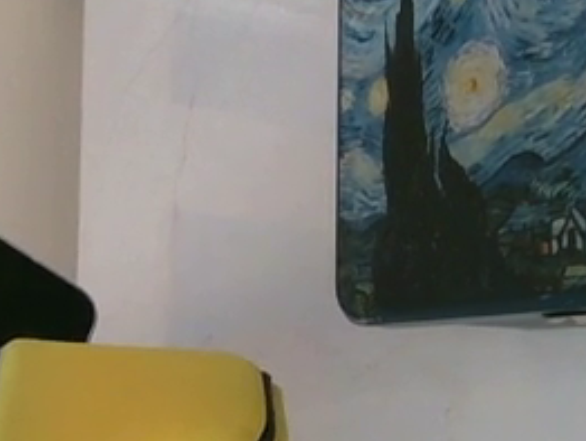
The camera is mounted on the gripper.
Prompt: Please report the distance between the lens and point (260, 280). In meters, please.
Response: 0.463 m

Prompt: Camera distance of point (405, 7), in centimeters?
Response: 26.8 cm

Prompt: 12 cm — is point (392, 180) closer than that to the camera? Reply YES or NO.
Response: NO

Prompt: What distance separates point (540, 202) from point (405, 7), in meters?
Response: 0.082 m

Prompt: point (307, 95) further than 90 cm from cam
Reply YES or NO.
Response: NO

